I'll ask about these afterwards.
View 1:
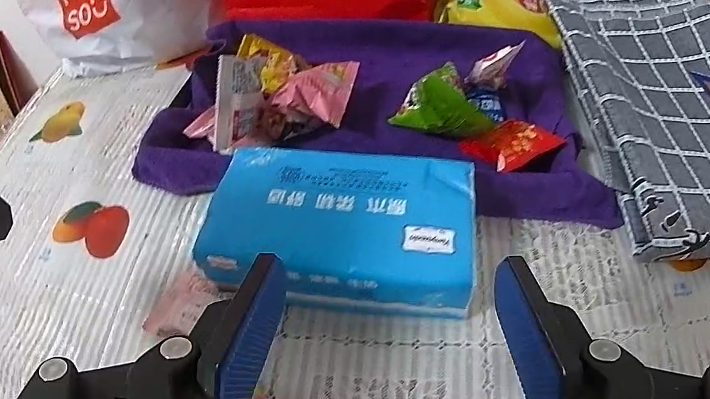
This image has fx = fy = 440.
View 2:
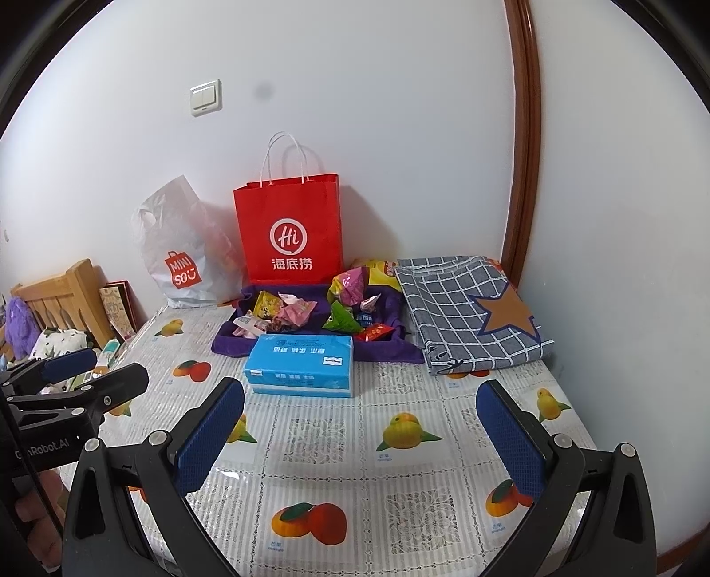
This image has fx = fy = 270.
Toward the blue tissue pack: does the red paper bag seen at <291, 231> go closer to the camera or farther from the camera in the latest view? Closer.
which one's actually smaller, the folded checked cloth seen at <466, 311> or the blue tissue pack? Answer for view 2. The blue tissue pack.
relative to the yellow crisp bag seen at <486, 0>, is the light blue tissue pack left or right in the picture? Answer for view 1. Left.
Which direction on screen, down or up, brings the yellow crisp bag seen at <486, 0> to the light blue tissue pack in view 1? Down.
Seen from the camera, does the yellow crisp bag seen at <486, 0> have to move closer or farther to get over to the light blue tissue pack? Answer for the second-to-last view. Closer.
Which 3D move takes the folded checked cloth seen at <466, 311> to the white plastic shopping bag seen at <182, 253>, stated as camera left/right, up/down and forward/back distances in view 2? 62.4 centimeters to the left; 12.9 centimeters up; 2.1 centimeters back.
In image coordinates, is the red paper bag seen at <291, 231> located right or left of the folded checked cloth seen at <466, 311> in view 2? Left.
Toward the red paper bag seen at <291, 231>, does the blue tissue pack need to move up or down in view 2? Up.
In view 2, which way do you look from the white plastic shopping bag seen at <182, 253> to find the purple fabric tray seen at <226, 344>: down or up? Down.
